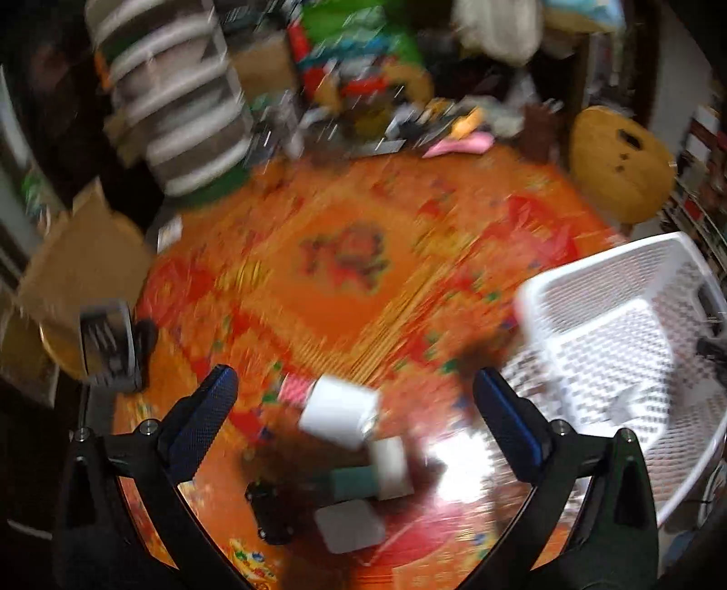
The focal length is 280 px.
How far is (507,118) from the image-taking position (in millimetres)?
533

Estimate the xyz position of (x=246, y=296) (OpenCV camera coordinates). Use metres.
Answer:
(-0.147, 0.014, 0.358)

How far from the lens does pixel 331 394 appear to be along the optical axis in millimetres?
230

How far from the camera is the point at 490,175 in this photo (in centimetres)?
44.4

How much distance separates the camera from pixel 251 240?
0.424 metres

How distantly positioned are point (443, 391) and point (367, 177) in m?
0.381

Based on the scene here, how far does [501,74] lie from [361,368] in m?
0.945

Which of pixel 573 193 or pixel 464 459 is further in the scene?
pixel 573 193

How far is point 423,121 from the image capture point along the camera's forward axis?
1.559 ft

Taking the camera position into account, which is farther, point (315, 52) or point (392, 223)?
point (315, 52)

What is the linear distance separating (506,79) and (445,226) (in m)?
0.697

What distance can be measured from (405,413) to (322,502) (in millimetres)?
115

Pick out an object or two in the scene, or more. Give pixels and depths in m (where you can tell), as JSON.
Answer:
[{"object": "white block", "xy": [390, 467], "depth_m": 0.174}, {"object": "basket", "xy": [636, 272]}, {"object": "white charger", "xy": [338, 413], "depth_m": 0.218}]

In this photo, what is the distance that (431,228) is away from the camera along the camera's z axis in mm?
382

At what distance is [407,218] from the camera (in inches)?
15.69

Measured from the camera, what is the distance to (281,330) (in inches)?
12.59

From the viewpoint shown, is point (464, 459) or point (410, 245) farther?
point (410, 245)

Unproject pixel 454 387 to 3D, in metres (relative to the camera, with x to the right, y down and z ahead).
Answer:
(0.098, 0.100, 0.250)
